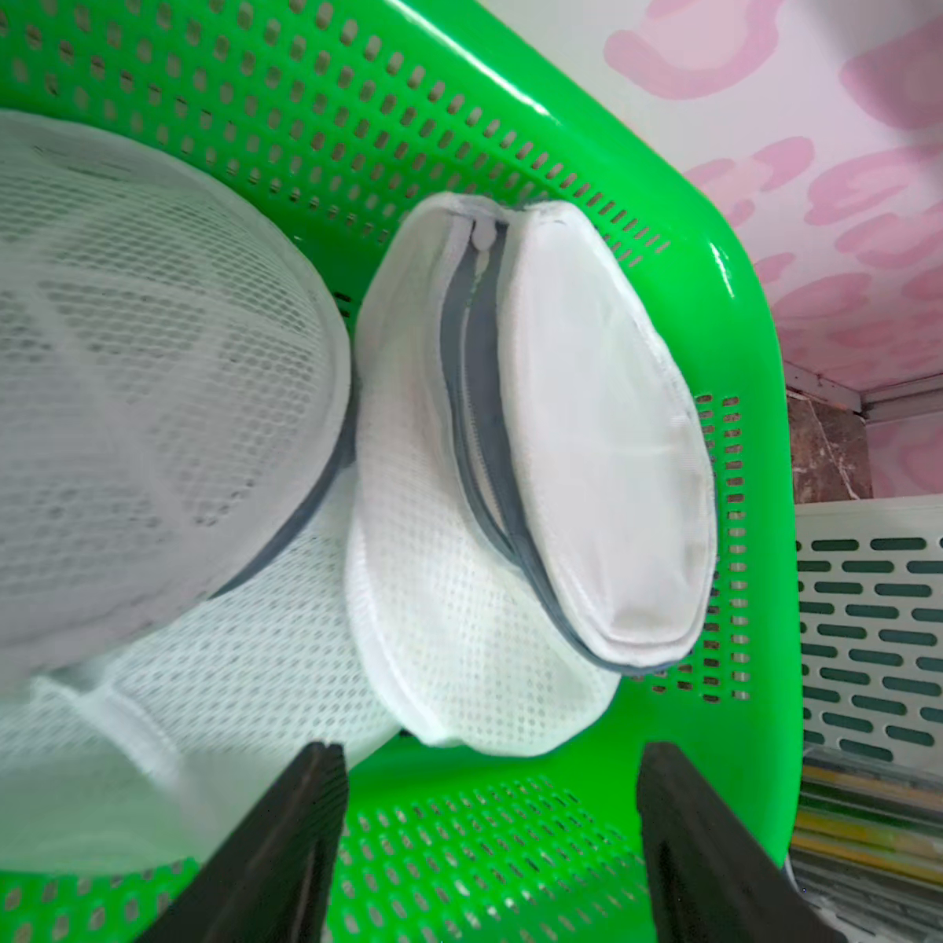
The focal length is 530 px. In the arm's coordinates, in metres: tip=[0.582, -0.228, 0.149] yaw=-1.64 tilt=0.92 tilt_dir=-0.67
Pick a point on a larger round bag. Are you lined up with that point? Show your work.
Larger round bag: pixel (23, 392)
Spot straight below the gripper: (336, 710)
Offset right in the picture ≈ -0.079 m
Offset up in the picture ≈ 0.068 m
Picture right, in the arm's axes = (cos(yaw), sin(yaw)) = (cos(-1.64), sin(-1.64)) = (-0.069, -0.998)
Picture up, in the arm's axes = (-sin(yaw), cos(yaw)) = (0.998, -0.069)
Move = offset right · picture right + offset up · picture up = -0.079 · (-0.069, -0.998) + 0.068 · (0.998, -0.069) = (0.073, 0.074) m
New position = tip + move = (0.582, -0.228) + (0.073, 0.074) = (0.655, -0.154) m
Length of the move = √(0.073² + 0.074²) = 0.104 m
Lined up (within 0.02 m)? 0.104 ≥ 0.02, so no
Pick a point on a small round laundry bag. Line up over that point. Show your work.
Small round laundry bag: pixel (602, 457)
Spot straight below the gripper: (336, 710)
Offset right in the picture ≈ 0.074 m
Offset up in the picture ≈ 0.074 m
Picture right, in the arm's axes = (cos(yaw), sin(yaw)) = (cos(-1.64), sin(-1.64)) = (-0.069, -0.998)
Picture up, in the arm's axes = (-sin(yaw), cos(yaw)) = (0.998, -0.069)
Move = offset right · picture right + offset up · picture up = 0.074 · (-0.069, -0.998) + 0.074 · (0.998, -0.069) = (0.069, -0.079) m
New position = tip + move = (0.582, -0.228) + (0.069, -0.079) = (0.651, -0.307) m
Length of the move = √(0.069² + (-0.079)²) = 0.105 m
Lined up before moving (within 0.02 m)? 0.105 ≥ 0.02, so no
